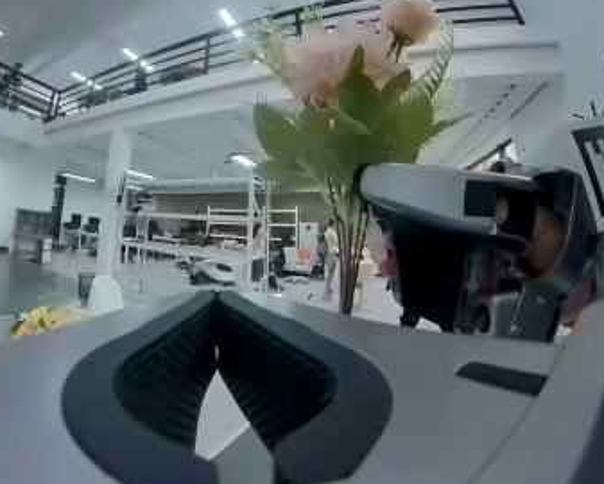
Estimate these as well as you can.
What is the distance between the surface at (11,8) and the surface at (382,117), measured point to point? -> Approx. 25.7 ft.
What's the distance from my viewpoint to the surface at (382,117)? -> Approx. 0.5 ft.
Tell me how far into the scene the surface at (233,106) sits, measured from the camera. -> Approx. 8.5 ft.
Estimate the distance from the camera to the surface at (11,8). -> Approx. 6.7 ft.
the surface at (113,90) or the surface at (416,60) nearer to camera -> The surface at (416,60).
Roughly how far is the surface at (416,60) from the surface at (113,90) in the actual scene? -> Approx. 15.0 ft.
How far back from the lens is the surface at (94,18)? -> Approx. 10.5 ft.
